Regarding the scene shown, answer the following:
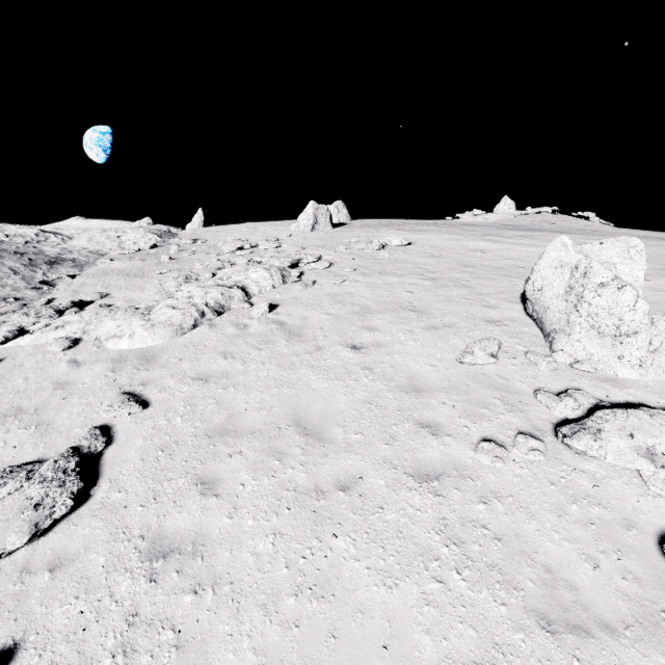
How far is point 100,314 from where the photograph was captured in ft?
39.5

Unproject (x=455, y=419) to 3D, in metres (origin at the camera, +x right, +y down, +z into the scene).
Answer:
(2.43, 1.71, 6.57)

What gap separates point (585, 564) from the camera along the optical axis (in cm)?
426

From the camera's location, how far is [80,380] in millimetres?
8680

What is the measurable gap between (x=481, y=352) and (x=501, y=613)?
5160 mm

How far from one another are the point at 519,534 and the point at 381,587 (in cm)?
206

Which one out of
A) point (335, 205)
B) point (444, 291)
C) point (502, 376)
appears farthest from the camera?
point (335, 205)

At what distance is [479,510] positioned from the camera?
195 inches

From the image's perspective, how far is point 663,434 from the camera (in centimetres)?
538

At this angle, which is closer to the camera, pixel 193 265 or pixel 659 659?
pixel 659 659

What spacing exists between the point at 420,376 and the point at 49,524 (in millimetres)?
7246

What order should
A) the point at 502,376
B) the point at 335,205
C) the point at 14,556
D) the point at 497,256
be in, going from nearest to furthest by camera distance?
the point at 14,556, the point at 502,376, the point at 497,256, the point at 335,205

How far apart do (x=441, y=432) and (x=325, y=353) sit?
377cm

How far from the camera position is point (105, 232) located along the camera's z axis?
85.3 feet

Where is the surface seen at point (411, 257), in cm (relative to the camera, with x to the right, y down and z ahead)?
(410, -389, 1716)

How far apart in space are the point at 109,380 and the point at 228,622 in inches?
268

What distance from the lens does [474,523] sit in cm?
480

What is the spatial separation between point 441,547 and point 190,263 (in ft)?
61.3

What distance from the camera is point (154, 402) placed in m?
7.69

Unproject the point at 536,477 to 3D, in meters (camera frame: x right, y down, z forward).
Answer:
(3.29, 2.33, 5.36)

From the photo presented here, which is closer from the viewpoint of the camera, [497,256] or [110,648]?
[110,648]

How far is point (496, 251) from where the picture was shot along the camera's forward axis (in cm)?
1733
